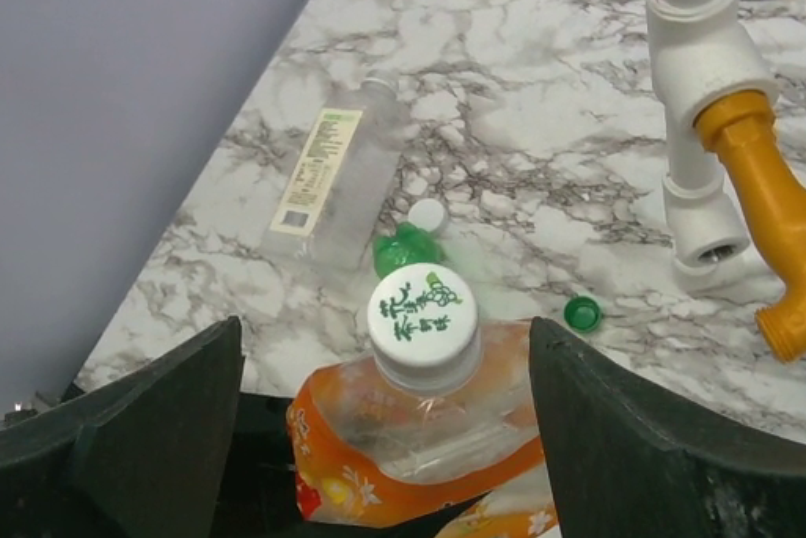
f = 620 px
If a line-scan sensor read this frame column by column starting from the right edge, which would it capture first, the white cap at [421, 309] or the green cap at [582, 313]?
the green cap

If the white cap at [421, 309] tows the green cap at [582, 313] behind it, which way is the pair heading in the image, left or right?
left

